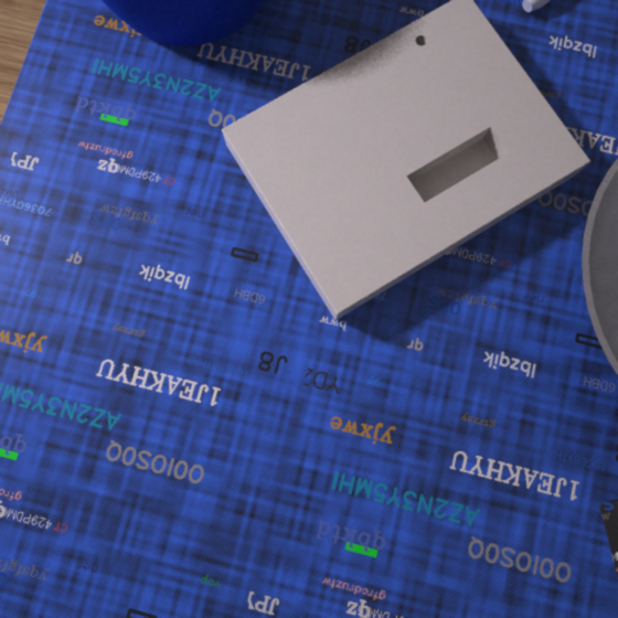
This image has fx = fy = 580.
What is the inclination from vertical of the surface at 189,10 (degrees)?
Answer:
5
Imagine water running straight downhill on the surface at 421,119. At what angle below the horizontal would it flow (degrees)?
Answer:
0
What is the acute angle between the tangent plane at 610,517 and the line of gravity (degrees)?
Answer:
67
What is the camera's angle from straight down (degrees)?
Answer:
10
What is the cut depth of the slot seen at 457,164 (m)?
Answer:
0.013
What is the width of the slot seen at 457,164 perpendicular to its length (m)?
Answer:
0.016
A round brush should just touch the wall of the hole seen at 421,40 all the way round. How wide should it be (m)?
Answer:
0.006
